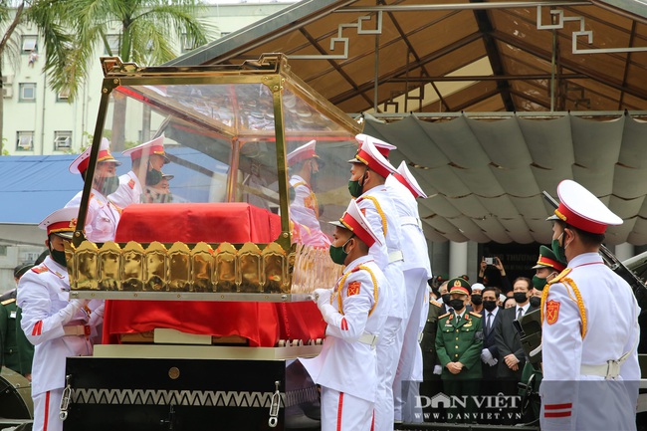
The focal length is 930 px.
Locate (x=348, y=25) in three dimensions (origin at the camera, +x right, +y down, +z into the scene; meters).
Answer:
(0.28, -2.10, 10.23)

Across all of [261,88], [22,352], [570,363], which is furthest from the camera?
[22,352]

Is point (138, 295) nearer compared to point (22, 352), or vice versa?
point (138, 295)

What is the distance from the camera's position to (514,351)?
31.9ft

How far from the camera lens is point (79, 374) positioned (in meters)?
5.34

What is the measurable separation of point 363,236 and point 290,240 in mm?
569

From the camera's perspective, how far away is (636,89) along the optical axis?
12.0 metres

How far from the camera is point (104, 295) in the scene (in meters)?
5.30

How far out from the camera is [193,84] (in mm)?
5621

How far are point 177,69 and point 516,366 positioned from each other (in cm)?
549

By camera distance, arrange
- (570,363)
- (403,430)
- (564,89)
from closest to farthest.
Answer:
(570,363) → (403,430) → (564,89)

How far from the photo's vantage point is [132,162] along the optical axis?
5762 millimetres

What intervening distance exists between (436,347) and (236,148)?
4542mm

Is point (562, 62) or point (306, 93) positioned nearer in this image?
point (306, 93)

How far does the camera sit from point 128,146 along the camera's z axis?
579cm

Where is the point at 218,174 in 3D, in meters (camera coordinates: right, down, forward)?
(-0.71, -0.28, 6.27)

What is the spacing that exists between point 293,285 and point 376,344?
1.06 meters

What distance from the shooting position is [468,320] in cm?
994

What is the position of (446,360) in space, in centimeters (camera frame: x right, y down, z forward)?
(130, 154, 981)

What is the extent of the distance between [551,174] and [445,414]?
5975 mm

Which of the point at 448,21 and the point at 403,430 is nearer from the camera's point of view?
the point at 403,430

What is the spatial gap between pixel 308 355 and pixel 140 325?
1.09m

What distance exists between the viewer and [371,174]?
6680 mm
